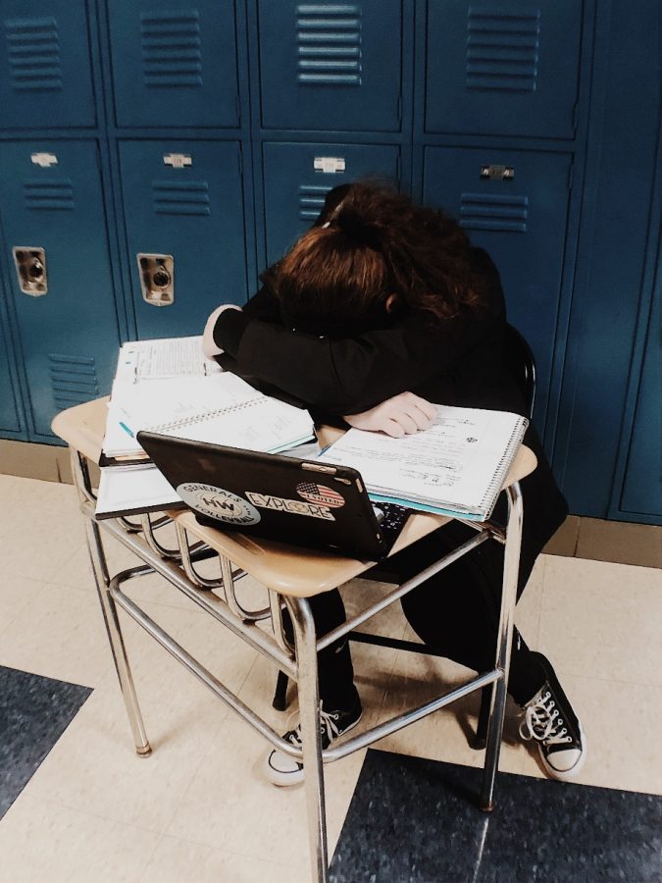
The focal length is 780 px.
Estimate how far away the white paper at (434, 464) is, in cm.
111.3
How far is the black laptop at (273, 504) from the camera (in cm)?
93.8
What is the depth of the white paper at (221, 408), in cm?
123.4
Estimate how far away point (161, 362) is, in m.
1.50
